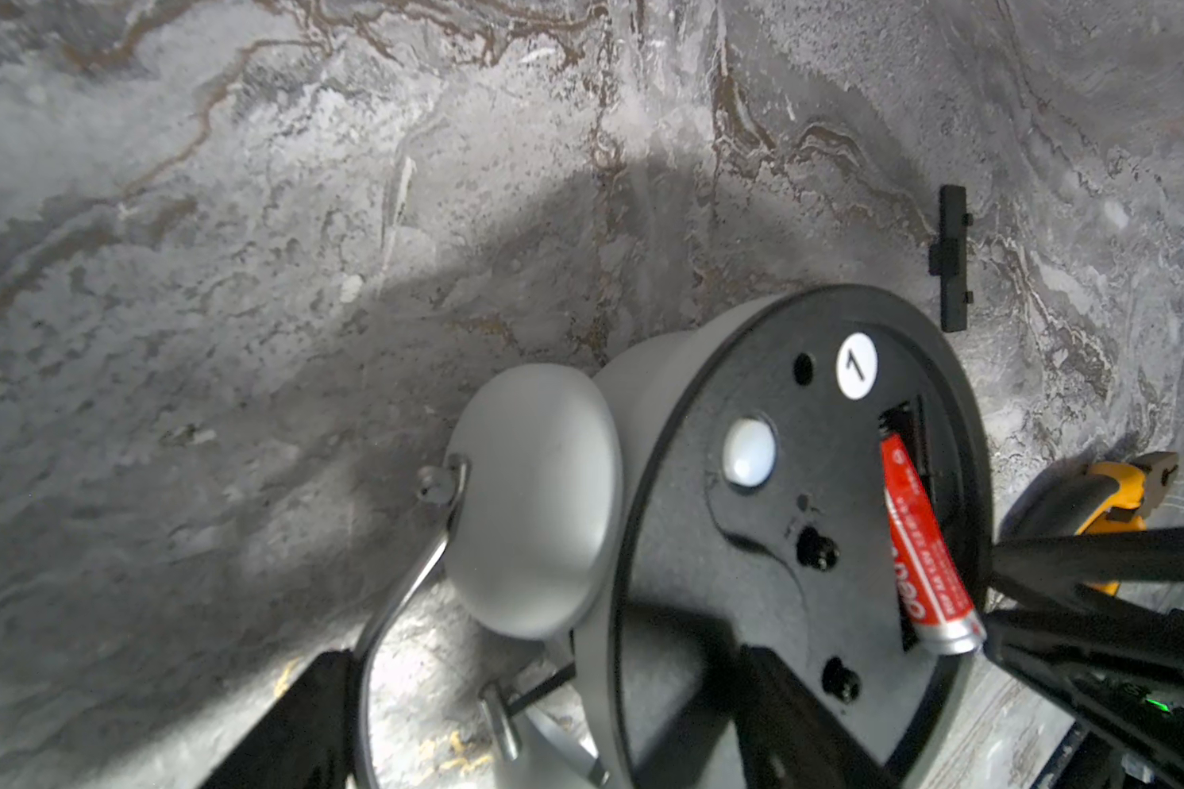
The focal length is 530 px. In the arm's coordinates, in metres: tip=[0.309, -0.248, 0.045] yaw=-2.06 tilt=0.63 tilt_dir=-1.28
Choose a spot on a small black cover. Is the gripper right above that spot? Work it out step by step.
Small black cover: pixel (953, 257)
Going straight down, the gripper lands at: (552, 685)
Gap right in the image: about 0.195 m
Gap up in the image: about 0.091 m
Image right, in the arm's axes = (cos(yaw), sin(yaw)) = (cos(-2.06), sin(-2.06)) = (-0.470, -0.883)
Image up, in the arm's axes = (-sin(yaw), cos(yaw)) = (0.883, -0.470)
Move = gap right * image right + gap up * image up = 0.195 * (-0.470, -0.883) + 0.091 * (0.883, -0.470) = (-0.011, -0.215) m
Goal = tip + move = (0.309, -0.248) + (-0.011, -0.215) = (0.298, -0.463) m
Length of the move = sqrt((-0.011)^2 + (-0.215)^2) = 0.215 m
Lined up (within 0.02 m)? 0.215 >= 0.02, so no
